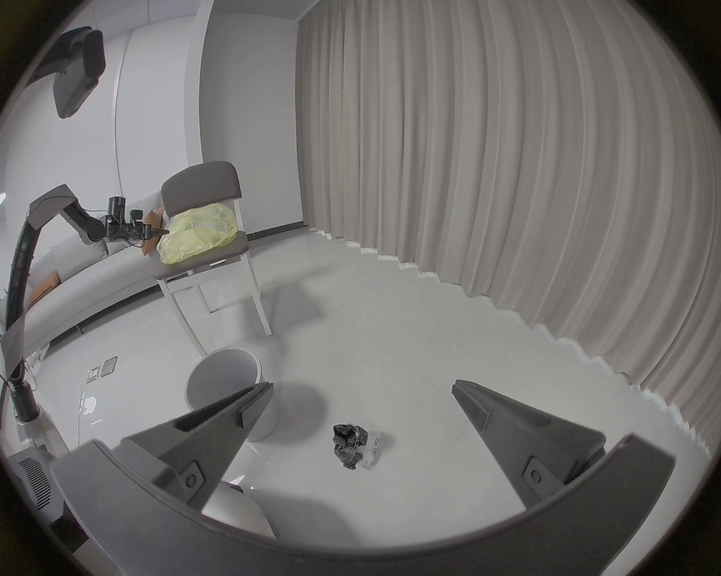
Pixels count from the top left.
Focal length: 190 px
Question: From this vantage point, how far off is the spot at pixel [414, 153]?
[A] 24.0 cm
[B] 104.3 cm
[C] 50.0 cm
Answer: [B] 104.3 cm

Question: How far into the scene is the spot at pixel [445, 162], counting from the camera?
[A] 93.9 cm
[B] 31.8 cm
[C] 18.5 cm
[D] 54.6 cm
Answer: [A] 93.9 cm

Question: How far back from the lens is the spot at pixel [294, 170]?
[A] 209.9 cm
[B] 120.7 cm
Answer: [A] 209.9 cm

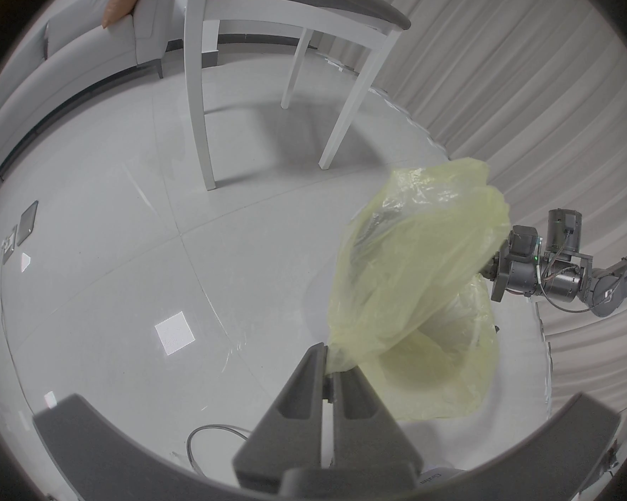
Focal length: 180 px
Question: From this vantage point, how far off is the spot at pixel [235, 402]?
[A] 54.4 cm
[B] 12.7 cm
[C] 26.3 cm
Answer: [C] 26.3 cm

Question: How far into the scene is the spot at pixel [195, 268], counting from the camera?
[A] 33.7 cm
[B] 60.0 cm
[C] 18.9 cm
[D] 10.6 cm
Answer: [A] 33.7 cm

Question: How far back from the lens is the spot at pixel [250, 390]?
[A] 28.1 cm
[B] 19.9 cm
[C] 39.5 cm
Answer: [A] 28.1 cm

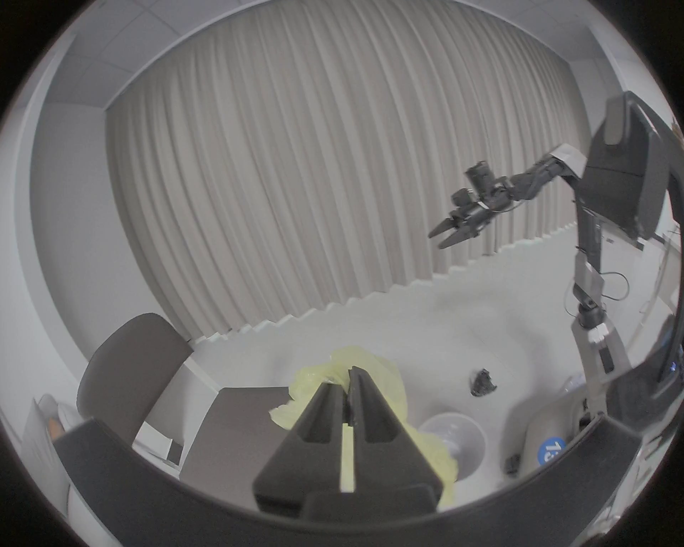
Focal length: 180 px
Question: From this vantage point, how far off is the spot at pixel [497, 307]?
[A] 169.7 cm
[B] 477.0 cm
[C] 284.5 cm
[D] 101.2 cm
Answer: [D] 101.2 cm

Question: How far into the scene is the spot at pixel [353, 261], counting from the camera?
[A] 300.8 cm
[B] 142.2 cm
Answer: [B] 142.2 cm

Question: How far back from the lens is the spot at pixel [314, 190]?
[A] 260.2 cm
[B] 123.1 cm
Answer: [B] 123.1 cm

